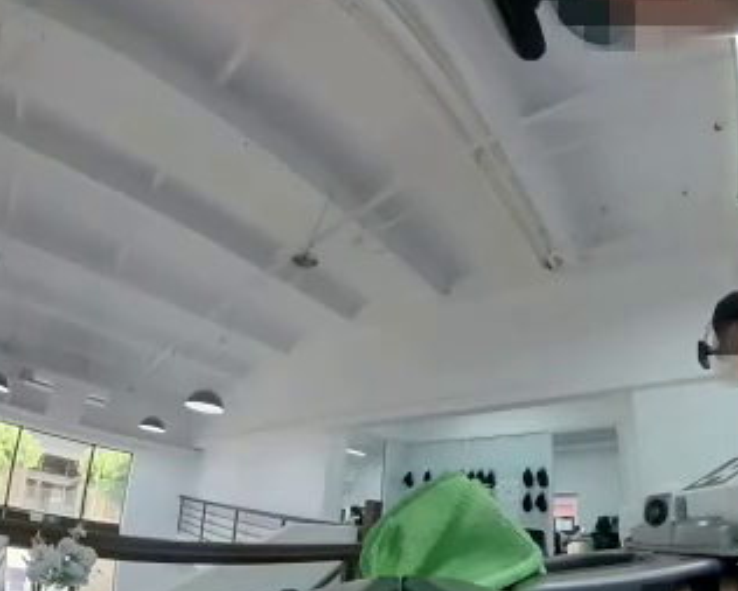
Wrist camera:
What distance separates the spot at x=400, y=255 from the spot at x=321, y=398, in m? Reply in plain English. 2.18 m
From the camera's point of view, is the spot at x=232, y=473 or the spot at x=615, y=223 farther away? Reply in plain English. The spot at x=232, y=473, by depth.
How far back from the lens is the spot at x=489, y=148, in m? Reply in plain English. Somewhere near 2.31 m.
